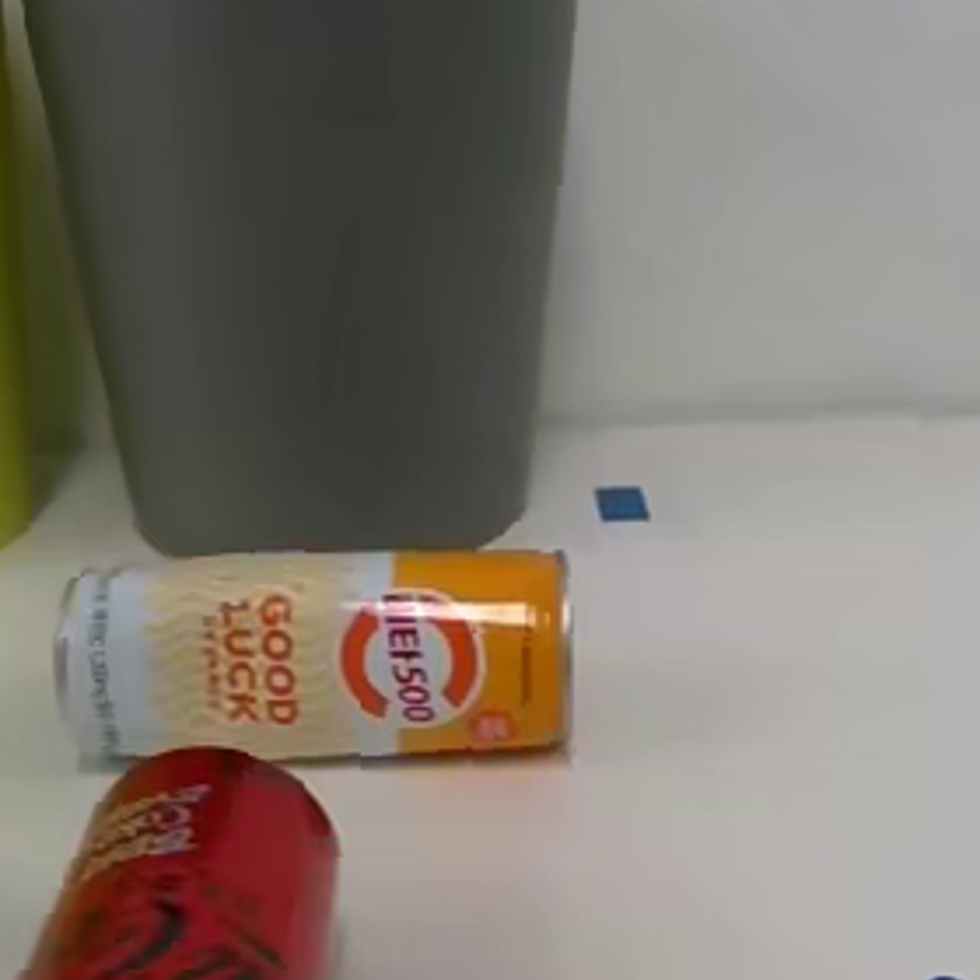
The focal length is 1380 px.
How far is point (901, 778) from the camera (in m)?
0.354
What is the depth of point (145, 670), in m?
0.352
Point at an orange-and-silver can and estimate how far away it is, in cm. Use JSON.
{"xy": [460, 652], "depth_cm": 34.7}
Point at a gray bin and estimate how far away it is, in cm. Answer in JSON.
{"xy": [309, 169], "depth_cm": 42.2}
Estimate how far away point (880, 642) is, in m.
0.427
